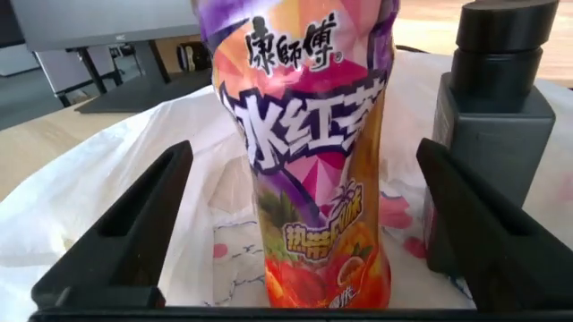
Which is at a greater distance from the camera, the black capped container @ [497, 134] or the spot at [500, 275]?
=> the black capped container @ [497, 134]
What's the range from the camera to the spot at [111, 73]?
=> around 109.5 centimeters
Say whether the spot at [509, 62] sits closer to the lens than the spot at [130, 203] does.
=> no
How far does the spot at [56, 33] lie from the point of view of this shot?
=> around 56.8 centimeters
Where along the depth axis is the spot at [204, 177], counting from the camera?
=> around 26.2 centimeters
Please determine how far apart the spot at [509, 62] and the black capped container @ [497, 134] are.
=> around 3.0 centimeters
